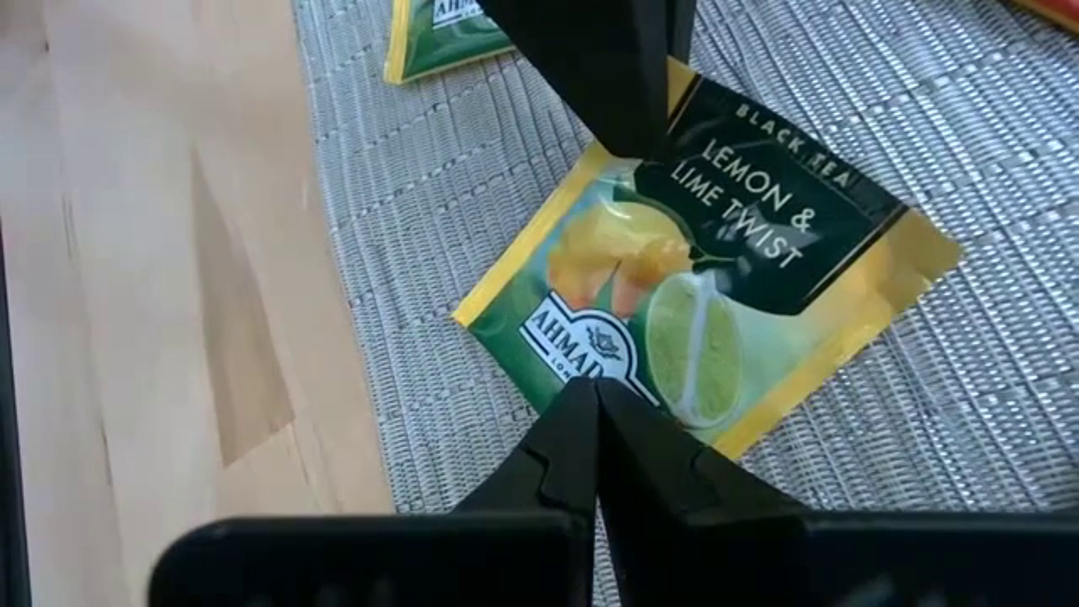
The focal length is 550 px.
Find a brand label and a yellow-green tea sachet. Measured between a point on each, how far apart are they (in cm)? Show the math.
Brand label: pixel (582, 343), depth ≈ 10.7 cm
Yellow-green tea sachet: pixel (713, 263), depth ≈ 10.0 cm
Offset across the image ≈ 2.8 cm
Depth offset = 10.7 - 10.0 = 0.7 cm
Straight-line distance = sqrt(offset across the image^2 + depth offset^2) = sqrt(2.8^2 + 0.7^2) = 2.9 cm
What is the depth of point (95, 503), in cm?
16.3
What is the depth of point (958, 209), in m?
0.09
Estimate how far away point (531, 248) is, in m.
0.12
